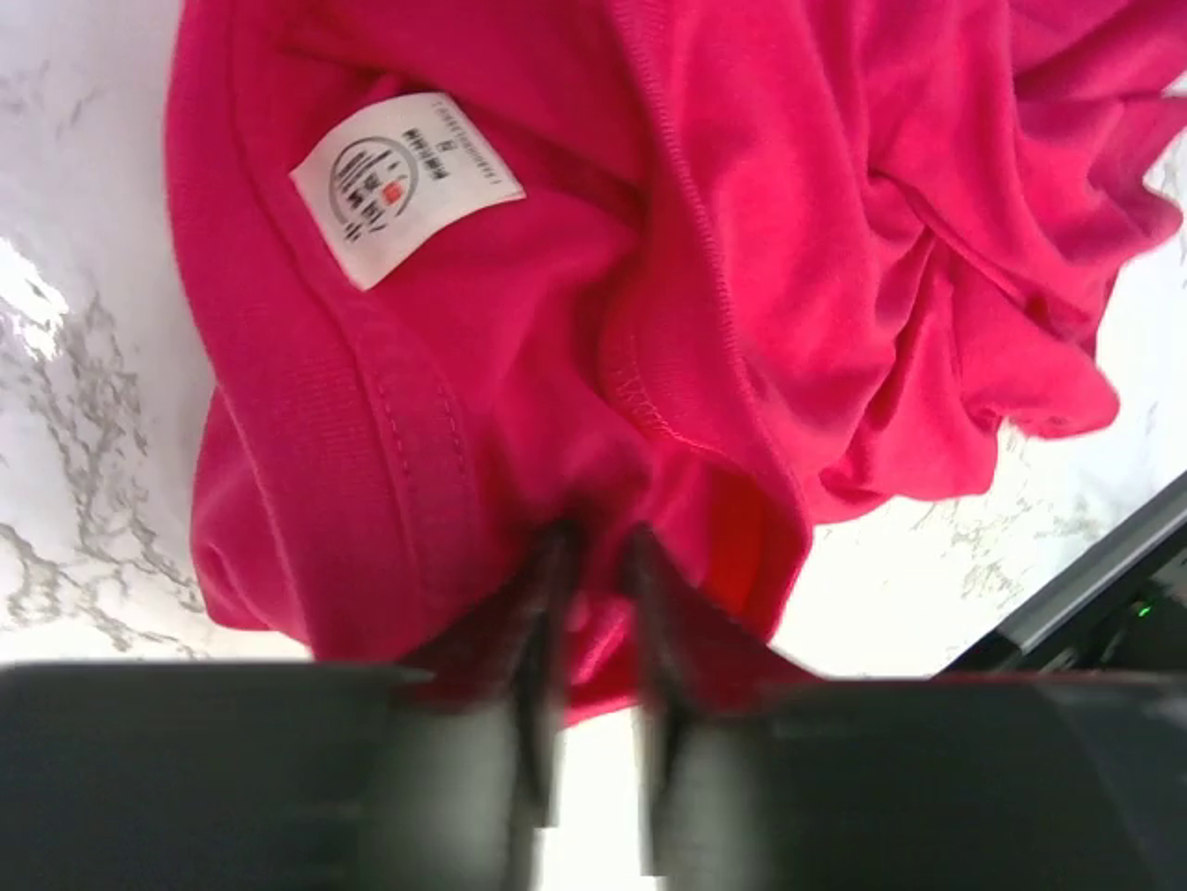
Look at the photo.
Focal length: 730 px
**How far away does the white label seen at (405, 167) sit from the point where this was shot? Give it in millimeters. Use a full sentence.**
The z-distance from the camera to the white label seen at (405, 167) is 114 mm.

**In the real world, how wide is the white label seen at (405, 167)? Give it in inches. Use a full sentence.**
Side to side, the width of the white label seen at (405, 167) is about 1.2 in.

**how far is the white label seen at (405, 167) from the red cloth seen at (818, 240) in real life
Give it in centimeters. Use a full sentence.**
Measured point to point, the red cloth seen at (818, 240) and the white label seen at (405, 167) are 8.1 cm apart.

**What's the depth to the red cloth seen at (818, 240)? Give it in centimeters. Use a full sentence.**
The estimated depth of the red cloth seen at (818, 240) from the camera is 14.6 cm.

